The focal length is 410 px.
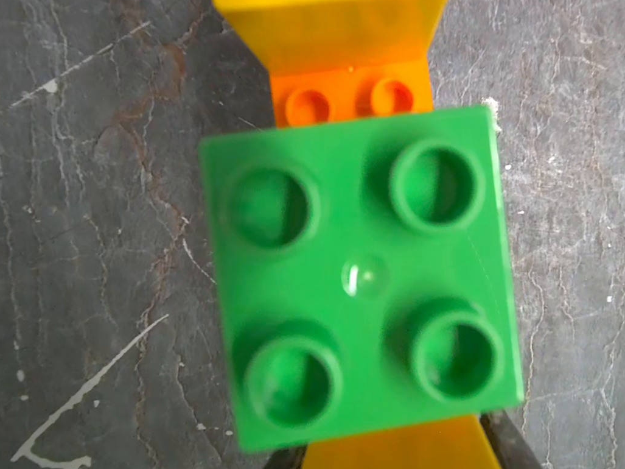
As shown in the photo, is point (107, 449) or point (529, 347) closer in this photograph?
point (529, 347)

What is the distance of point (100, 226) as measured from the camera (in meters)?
0.150

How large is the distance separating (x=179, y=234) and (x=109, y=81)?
0.049 m

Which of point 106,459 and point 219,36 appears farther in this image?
point 106,459

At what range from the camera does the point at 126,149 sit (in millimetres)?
145

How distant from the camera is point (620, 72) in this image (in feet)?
0.396

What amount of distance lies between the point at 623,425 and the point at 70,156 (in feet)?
0.703

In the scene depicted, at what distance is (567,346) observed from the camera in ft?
0.452

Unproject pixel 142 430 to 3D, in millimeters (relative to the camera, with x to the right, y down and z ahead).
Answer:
(-55, 62, 160)

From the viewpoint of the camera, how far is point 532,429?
0.144m

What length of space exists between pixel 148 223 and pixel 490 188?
0.398 ft

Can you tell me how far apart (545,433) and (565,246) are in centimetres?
6.8

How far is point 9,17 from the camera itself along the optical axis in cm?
14.3

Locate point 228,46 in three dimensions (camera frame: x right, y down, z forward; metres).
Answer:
(-0.026, -0.057, 0.136)

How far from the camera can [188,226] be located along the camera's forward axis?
0.482 ft

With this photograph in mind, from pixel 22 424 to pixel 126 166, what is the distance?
8.9 centimetres

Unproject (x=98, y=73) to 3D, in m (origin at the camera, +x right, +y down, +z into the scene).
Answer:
(-0.065, -0.048, 0.142)

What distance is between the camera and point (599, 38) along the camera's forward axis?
0.120 m

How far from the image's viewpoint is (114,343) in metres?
0.156
